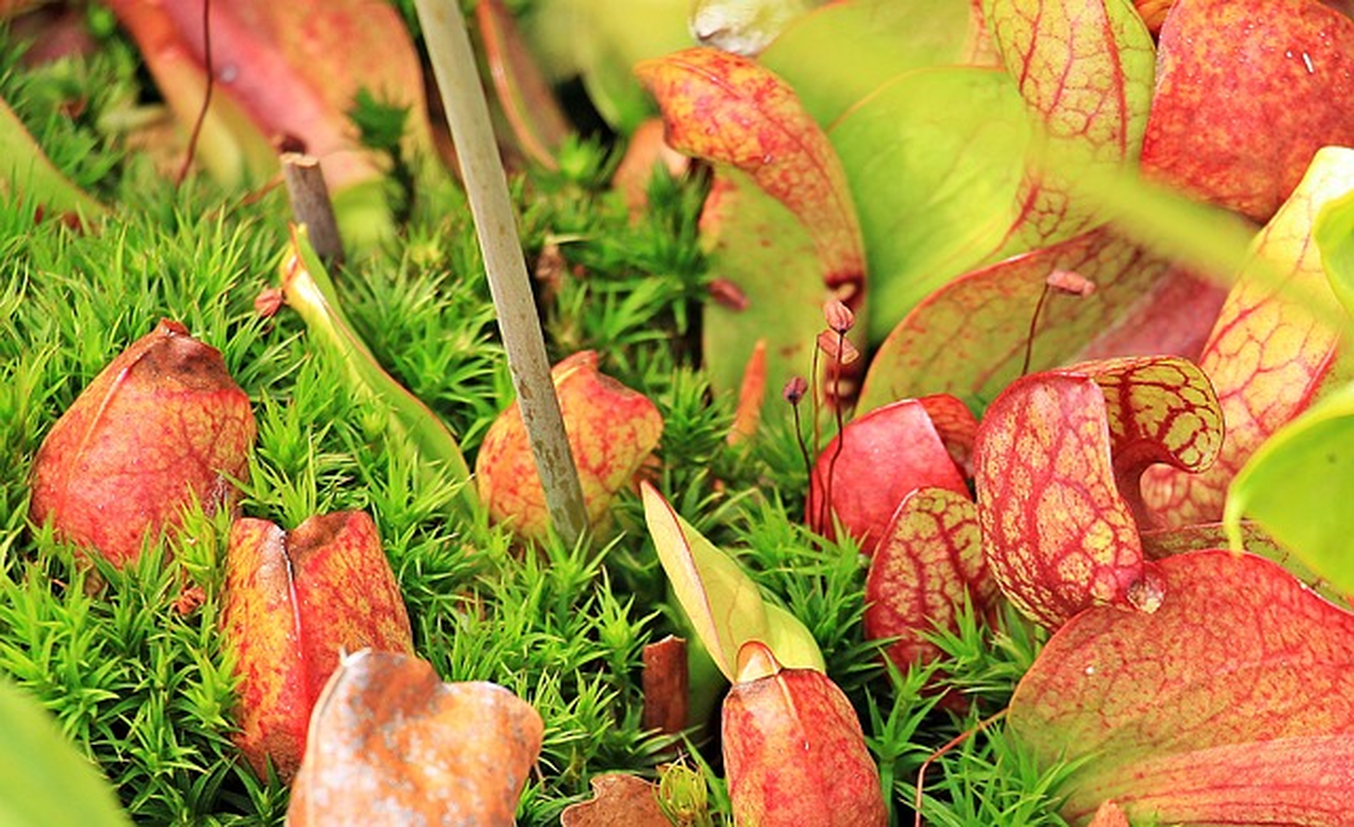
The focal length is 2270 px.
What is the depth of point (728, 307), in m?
0.46
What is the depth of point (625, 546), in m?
0.41
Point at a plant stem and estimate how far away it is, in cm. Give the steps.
Position in the image: (312, 204)
Endpoints: (293, 153), (335, 263)
Span in pixels = √((335 - 293)² + (263 - 153)²) = 118 px
Real span ≈ 2.3 cm
Depth = focal length · real span / span in pixels = 2270 · 2.3 / 118 = 44.2 cm
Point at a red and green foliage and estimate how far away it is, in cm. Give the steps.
Position in the image: (144, 447)
Endpoints: (58, 534), (225, 364)
Span in pixels = √((225 - 58)² + (534 - 364)²) = 238 px
Real span ≈ 4.0 cm
Depth = focal length · real span / span in pixels = 2270 · 4.0 / 238 = 38.2 cm
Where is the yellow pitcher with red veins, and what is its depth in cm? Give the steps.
Position in the image: (593, 447)
Endpoints: (485, 506), (642, 394)
Span in pixels = √((642 - 485)² + (506 - 394)²) = 193 px
Real span ≈ 3.4 cm
Depth = focal length · real span / span in pixels = 2270 · 3.4 / 193 = 40.0 cm
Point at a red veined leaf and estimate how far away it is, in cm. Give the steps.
Position in the image: (1003, 316)
Endpoints: (864, 388), (1164, 261)
Span in pixels = √((1164 - 864)² + (388 - 261)²) = 326 px
Real span ≈ 6.2 cm
Depth = focal length · real span / span in pixels = 2270 · 6.2 / 326 = 43.2 cm
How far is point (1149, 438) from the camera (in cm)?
37.3
